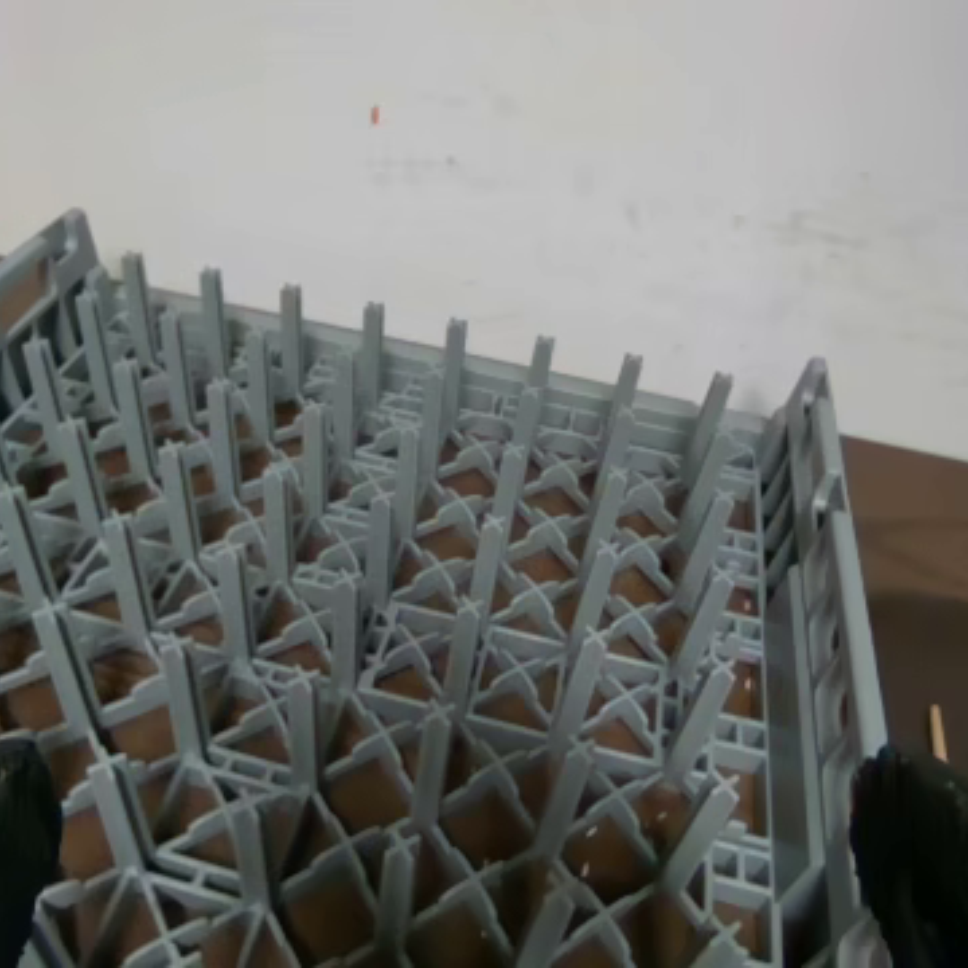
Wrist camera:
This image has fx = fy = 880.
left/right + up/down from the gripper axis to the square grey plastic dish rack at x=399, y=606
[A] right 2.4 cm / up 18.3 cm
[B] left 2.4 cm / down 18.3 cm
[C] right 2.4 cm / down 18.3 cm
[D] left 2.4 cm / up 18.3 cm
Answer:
B
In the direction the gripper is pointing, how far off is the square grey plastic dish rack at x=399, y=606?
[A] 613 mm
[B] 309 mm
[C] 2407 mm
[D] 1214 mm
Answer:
B
